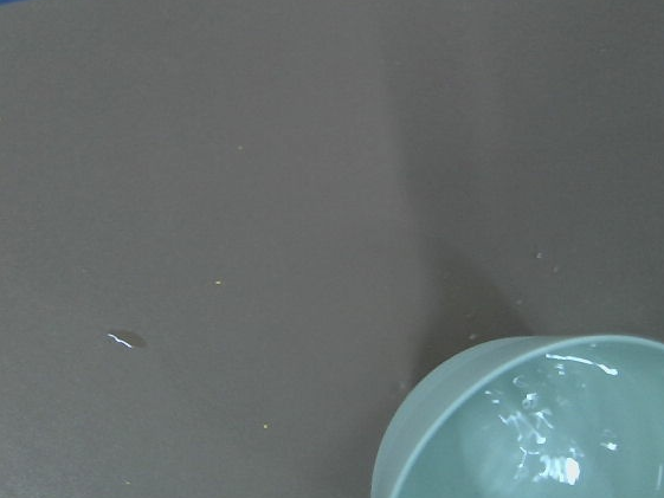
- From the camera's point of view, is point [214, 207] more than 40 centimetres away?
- no
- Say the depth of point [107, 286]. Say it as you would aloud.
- twenty centimetres
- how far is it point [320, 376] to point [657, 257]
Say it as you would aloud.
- fourteen centimetres
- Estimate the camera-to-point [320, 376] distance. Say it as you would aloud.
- twenty-one centimetres
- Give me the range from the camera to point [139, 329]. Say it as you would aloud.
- twenty centimetres
